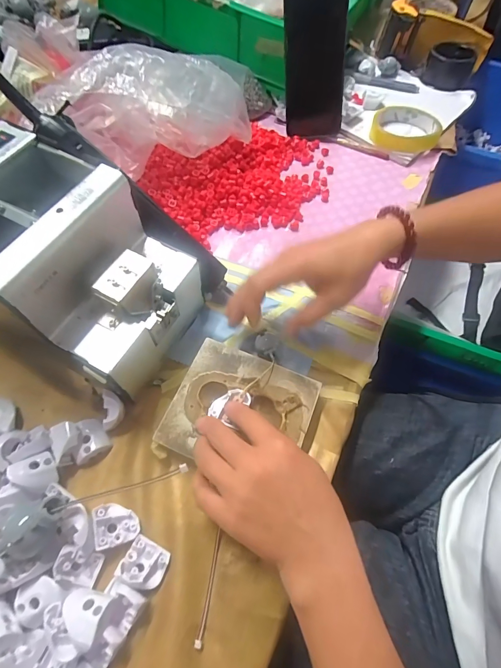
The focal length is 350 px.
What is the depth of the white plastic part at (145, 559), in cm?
25.9
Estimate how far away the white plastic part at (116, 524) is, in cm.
27.4
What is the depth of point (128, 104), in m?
0.359
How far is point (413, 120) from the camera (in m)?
0.483
